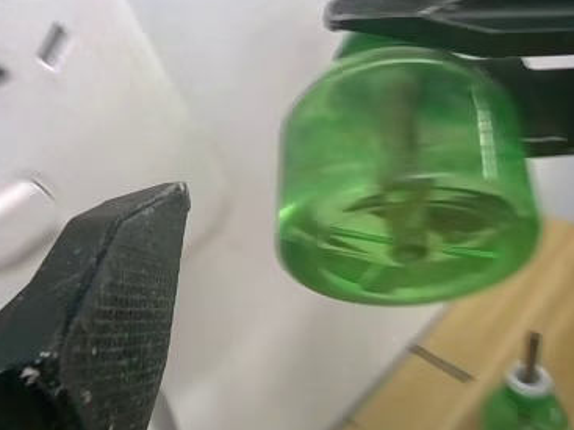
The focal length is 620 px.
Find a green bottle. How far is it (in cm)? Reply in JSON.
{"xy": [524, 422], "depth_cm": 30.6}
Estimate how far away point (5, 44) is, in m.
0.12
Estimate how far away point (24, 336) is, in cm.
6.3
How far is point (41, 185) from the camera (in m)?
0.13
